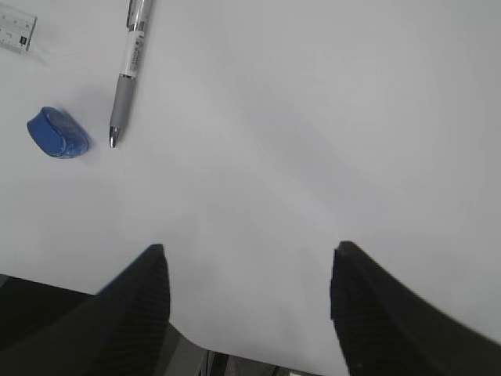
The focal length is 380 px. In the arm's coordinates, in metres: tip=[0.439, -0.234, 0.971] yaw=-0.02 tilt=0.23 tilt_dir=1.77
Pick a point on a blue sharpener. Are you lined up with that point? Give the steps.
Blue sharpener: pixel (57, 133)
Where the gripper would land: (255, 158)
Gap right in the picture ≈ -0.137 m
Gap up in the picture ≈ 0.022 m
Picture right, in the arm's axes = (cos(yaw), sin(yaw)) = (cos(-0.02), sin(-0.02)) = (1.000, -0.020)
Picture up, in the arm's axes = (-sin(yaw), cos(yaw)) = (0.020, 1.000)
Move = gap right × picture right + gap up × picture up = -0.137 × (1.000, -0.020) + 0.022 × (0.020, 1.000) = (-0.137, 0.025) m
Goal = tip + move = (0.439, -0.234) + (-0.137, 0.025) = (0.302, -0.209) m
Distance to move = √((-0.137)² + 0.025²) = 0.139 m
Lined up (within 0.02 m)? 0.139 ≥ 0.02, so no
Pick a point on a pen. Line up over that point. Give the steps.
Pen: pixel (128, 70)
Where the gripper would land: (255, 158)
Gap right in the picture ≈ -0.095 m
Gap up in the picture ≈ 0.066 m
Picture right, in the arm's axes = (cos(yaw), sin(yaw)) = (cos(-0.02), sin(-0.02)) = (1.000, -0.020)
Picture up, in the arm's axes = (-sin(yaw), cos(yaw)) = (0.020, 1.000)
Move = gap right × picture right + gap up × picture up = -0.095 × (1.000, -0.020) + 0.066 × (0.020, 1.000) = (-0.094, 0.068) m
Goal = tip + move = (0.439, -0.234) + (-0.094, 0.068) = (0.345, -0.166) m
Distance to move = √((-0.094)² + 0.068²) = 0.116 m
Lined up before the move (within 0.02 m)? 0.116 ≥ 0.02, so no
